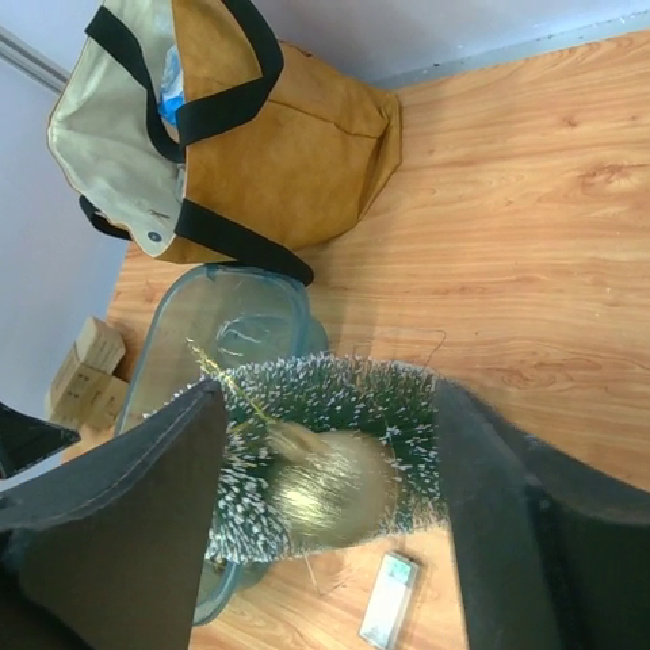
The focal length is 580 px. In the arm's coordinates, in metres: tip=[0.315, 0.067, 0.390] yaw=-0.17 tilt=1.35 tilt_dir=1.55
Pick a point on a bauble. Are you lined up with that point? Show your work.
Bauble: pixel (337, 488)
Where the gripper would land if it went straight down: (613, 517)
Gap right in the picture ~ -0.019 m
Gap up in the picture ~ -0.017 m, ignoring height (the point only appears above the landing spot because of the viewpoint)
Picture right, in the arm's axes = (cos(yaw), sin(yaw)) = (cos(-0.17), sin(-0.17)) = (0.986, -0.169)
Picture up, in the arm's axes = (-sin(yaw), cos(yaw)) = (0.169, 0.986)
Move = gap right * picture right + gap up * picture up = -0.019 * (0.986, -0.169) + (-0.017) * (0.169, 0.986) = (-0.022, -0.014) m
New position = tip + move = (0.315, 0.067) + (-0.022, -0.014) = (0.293, 0.053) m
Length of the move = sqrt((-0.022)**2 + (-0.014)**2) = 0.026 m
Lined up (within 0.02 m)? 0.026 >= 0.02, so no
